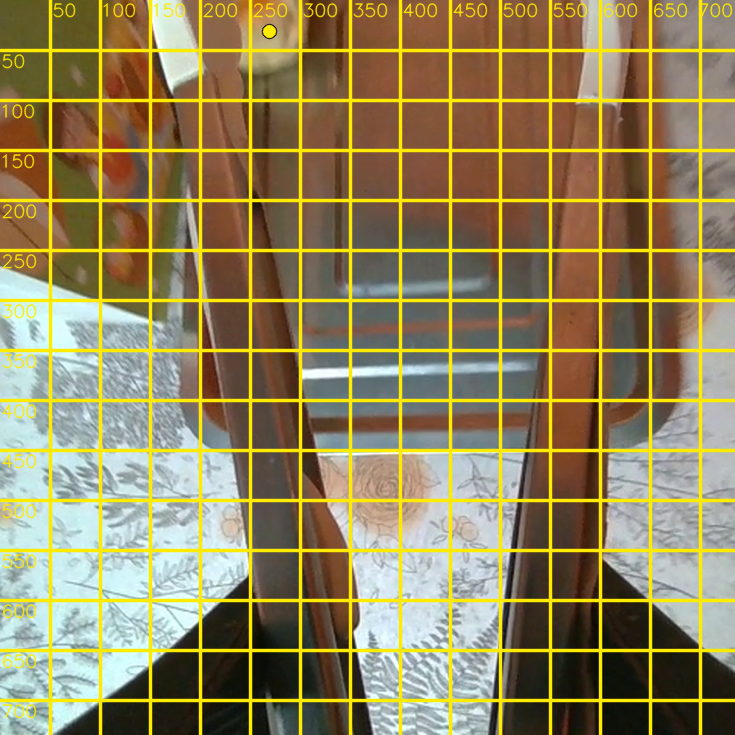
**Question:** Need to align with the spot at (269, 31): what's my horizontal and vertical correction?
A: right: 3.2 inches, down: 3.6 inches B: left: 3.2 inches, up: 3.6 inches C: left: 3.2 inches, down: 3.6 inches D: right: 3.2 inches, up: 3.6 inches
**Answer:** B: left: 3.2 inches, up: 3.6 inches

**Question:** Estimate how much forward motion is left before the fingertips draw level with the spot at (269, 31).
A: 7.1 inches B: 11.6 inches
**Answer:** B: 11.6 inches

